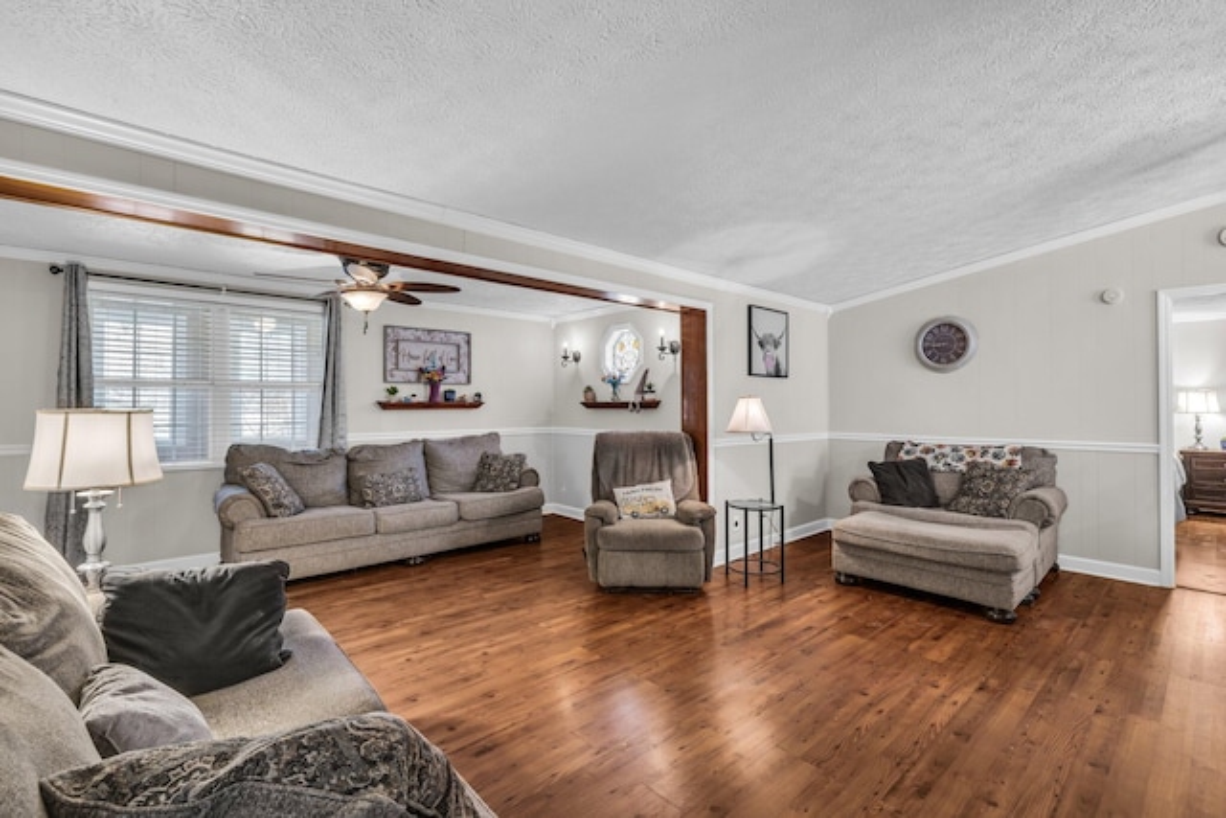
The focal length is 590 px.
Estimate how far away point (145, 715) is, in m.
1.14
